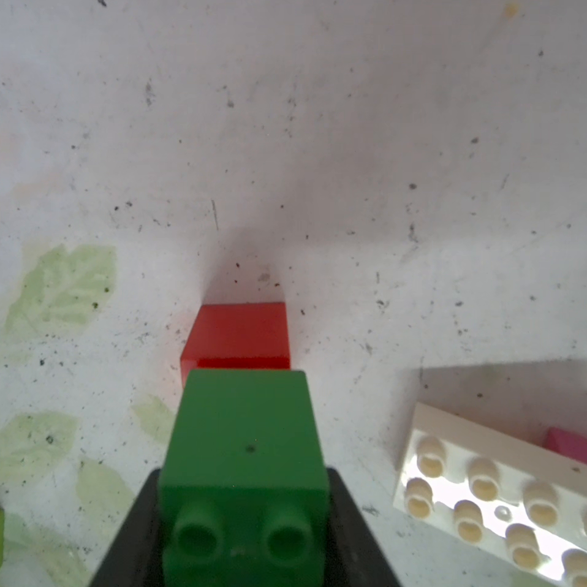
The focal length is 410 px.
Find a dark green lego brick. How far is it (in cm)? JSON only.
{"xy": [245, 479], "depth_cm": 7.8}
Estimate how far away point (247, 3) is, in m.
0.13
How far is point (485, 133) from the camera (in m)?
0.13
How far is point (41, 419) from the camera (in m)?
0.17
